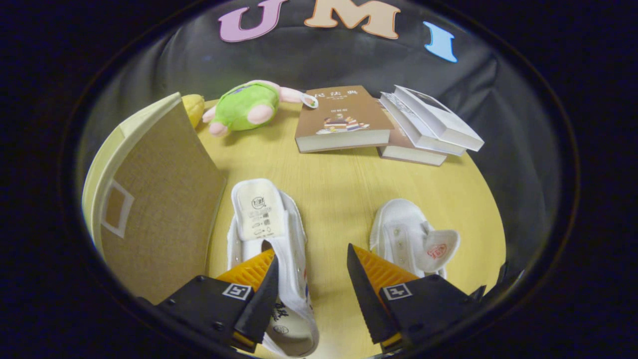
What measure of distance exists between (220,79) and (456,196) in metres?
0.953

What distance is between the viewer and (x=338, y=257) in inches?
7.57

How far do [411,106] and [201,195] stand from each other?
18.65 inches

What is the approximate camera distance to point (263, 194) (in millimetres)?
147

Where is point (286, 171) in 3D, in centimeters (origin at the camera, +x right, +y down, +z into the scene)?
(-5.7, -2.6, 26.2)

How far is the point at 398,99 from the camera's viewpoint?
1.186ft

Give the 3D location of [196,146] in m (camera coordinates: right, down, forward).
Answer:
(-0.148, -0.053, 0.146)

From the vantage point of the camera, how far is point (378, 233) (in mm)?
173

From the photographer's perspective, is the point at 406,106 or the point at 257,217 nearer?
the point at 257,217

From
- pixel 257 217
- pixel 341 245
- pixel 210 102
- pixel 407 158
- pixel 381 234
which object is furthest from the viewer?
pixel 210 102

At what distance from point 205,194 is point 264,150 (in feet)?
0.485

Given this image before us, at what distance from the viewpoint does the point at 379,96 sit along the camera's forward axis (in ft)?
1.866

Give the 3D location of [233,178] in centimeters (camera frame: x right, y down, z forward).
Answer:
(-15.2, -1.5, 25.0)

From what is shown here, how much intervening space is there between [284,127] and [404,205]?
28.6cm

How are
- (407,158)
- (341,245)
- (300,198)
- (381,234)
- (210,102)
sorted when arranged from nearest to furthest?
(381,234) → (341,245) → (300,198) → (407,158) → (210,102)

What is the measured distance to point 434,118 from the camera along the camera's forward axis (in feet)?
0.817

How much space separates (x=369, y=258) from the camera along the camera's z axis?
11.2 cm

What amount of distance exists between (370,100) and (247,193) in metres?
0.338

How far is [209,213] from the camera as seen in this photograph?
0.186 meters

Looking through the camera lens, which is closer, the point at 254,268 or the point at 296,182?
the point at 254,268

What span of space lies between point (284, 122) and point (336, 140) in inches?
5.79

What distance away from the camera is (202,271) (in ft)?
0.461

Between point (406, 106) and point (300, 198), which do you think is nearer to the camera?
point (300, 198)
